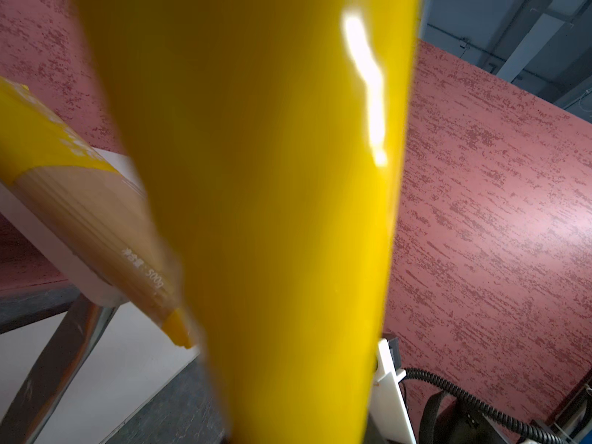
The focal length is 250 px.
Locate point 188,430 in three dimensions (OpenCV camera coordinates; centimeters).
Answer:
(-3.4, 6.3, 8.2)

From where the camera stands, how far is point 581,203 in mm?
544

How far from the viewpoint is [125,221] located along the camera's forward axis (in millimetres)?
171

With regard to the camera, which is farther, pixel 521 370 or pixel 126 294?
pixel 521 370

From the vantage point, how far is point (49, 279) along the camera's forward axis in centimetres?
54.0

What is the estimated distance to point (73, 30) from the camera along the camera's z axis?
1.146 feet

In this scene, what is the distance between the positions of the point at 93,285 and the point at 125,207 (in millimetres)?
53

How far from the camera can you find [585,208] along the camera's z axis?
1.777ft

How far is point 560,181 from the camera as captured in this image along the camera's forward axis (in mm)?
556

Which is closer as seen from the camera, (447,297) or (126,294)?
(126,294)

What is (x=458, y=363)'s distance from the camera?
23.80 inches

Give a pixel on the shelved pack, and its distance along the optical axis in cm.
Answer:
(103,215), 16.5 cm

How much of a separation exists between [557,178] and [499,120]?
0.579 ft

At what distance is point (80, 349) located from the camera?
0.174 metres

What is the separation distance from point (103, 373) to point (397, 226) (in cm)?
65.6

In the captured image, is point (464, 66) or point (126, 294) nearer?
point (126, 294)

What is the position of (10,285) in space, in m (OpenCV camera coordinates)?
(-0.537, 0.111, 0.483)

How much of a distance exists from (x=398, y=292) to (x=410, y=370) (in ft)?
2.067
